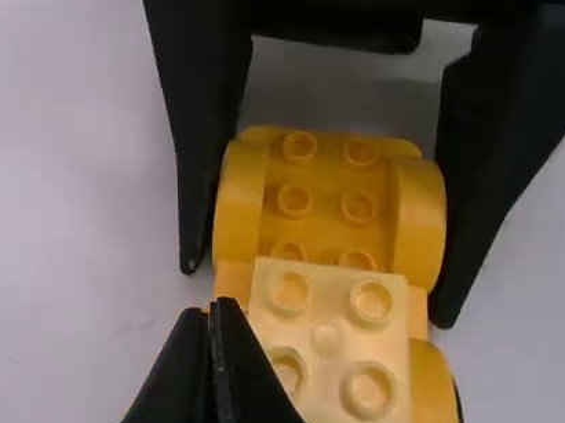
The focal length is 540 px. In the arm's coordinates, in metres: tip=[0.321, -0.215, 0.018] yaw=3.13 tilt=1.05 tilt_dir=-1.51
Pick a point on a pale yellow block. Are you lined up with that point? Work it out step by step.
Pale yellow block: pixel (334, 346)
Spot straight below the gripper: (237, 384)
Error right in the picture ≈ 0.023 m
Error up in the picture ≈ -0.001 m
Picture right, in the arm's axes = (cos(yaw), sin(yaw)) = (cos(3.13), sin(3.13)) = (-1.000, 0.012)
Picture up, in the arm's axes = (-sin(yaw), cos(yaw)) = (-0.012, -1.000)
Move = error right × picture right + error up × picture up = 0.023 × (-1.000, 0.012) + (-0.001) × (-0.012, -1.000) = (-0.023, 0.001) m
Goal = tip + move = (0.321, -0.215) + (-0.023, 0.001) = (0.298, -0.214) m
Length of the move = √((-0.023)² + 0.001²) = 0.023 m
Lined up (within 0.02 m)? 0.023 ≥ 0.02, so no
